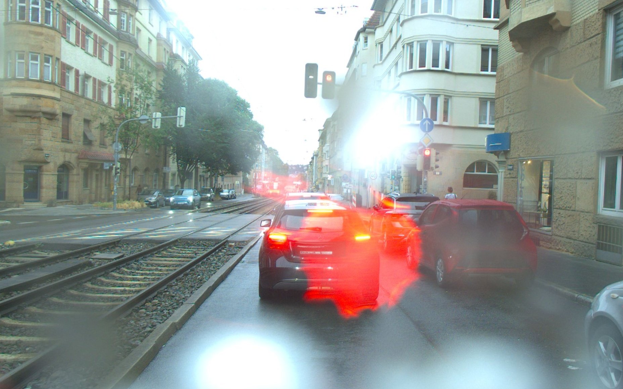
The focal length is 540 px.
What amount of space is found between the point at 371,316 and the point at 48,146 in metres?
33.0

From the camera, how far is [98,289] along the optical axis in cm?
922

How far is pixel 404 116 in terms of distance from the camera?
115ft

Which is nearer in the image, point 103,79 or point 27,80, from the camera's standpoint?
point 27,80

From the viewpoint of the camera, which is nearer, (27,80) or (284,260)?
(284,260)

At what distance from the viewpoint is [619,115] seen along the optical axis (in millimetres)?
11852

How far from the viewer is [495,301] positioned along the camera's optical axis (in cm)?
805

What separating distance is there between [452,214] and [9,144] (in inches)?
1279

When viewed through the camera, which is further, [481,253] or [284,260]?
[481,253]

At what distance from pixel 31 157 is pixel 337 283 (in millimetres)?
32022

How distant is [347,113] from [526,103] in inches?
2226

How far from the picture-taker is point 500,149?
18.2 m

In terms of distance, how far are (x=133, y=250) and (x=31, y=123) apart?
23.7 meters

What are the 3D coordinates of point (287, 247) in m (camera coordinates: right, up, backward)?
(-0.33, -0.71, -7.60)

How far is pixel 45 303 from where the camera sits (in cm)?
782

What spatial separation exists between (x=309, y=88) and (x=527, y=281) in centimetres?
1427

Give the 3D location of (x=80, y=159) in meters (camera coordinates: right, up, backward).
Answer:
(-16.77, 2.42, -39.68)

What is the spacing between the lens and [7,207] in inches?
1339

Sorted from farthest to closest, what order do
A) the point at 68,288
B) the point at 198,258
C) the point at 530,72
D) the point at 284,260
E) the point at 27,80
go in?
the point at 27,80, the point at 530,72, the point at 198,258, the point at 68,288, the point at 284,260

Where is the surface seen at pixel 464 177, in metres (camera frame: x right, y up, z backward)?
(11.03, 1.20, -39.14)

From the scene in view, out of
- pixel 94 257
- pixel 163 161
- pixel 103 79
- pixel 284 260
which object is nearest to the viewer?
pixel 284 260

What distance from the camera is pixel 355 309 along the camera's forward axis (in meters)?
7.40

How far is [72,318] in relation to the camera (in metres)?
7.09
